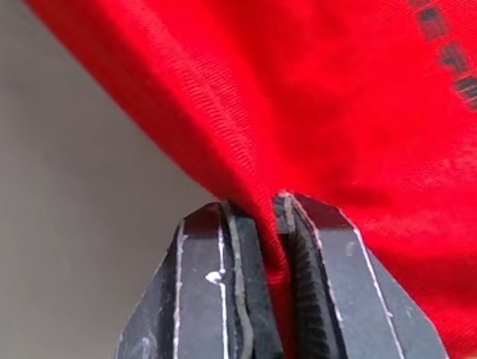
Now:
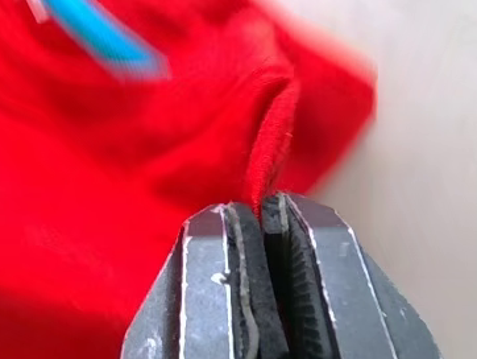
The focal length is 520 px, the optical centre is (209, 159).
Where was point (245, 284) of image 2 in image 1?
on the gripper
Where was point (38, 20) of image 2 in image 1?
out of view
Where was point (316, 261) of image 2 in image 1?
on the gripper
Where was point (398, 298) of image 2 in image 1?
on the gripper
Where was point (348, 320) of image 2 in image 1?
on the gripper
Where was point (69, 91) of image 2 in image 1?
out of view
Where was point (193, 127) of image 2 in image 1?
out of view
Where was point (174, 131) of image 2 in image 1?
out of view
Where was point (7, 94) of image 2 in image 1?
out of view
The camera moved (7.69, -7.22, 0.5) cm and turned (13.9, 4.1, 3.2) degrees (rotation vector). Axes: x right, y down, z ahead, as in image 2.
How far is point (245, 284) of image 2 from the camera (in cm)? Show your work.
Match in image 1: it moves with the camera, so can't triangulate
Depth by eye ≈ 6.9 cm
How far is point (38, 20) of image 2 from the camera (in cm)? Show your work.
Match in image 1: out of view, so can't triangulate
Depth by eye ≈ 14.5 cm
